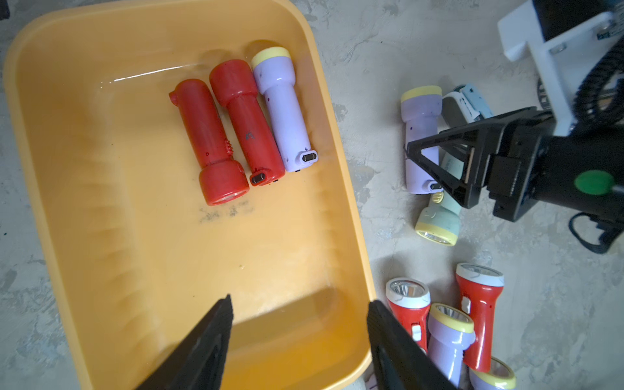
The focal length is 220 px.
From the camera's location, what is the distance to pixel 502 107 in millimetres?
320

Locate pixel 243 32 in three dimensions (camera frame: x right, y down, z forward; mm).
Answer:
(-61, -151, 224)

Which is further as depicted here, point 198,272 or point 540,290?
point 540,290

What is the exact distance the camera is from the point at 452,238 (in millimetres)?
257

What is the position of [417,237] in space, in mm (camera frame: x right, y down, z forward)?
(154, 60, 293)

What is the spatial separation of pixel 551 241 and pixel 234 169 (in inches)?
18.46

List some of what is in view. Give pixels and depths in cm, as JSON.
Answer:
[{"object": "yellow tray", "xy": [152, 236], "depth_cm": 23.7}]

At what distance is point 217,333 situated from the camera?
0.263 ft

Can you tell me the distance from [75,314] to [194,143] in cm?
16.1

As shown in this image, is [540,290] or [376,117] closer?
[376,117]

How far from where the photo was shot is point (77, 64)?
19.9 cm

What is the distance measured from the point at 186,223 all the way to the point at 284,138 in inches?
5.51

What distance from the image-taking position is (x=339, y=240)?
0.248m

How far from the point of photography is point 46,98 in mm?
189

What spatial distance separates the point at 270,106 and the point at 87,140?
0.618 ft

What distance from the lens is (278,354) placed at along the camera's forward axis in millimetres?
252

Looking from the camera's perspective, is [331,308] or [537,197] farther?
[331,308]

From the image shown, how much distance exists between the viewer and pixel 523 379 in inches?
12.43
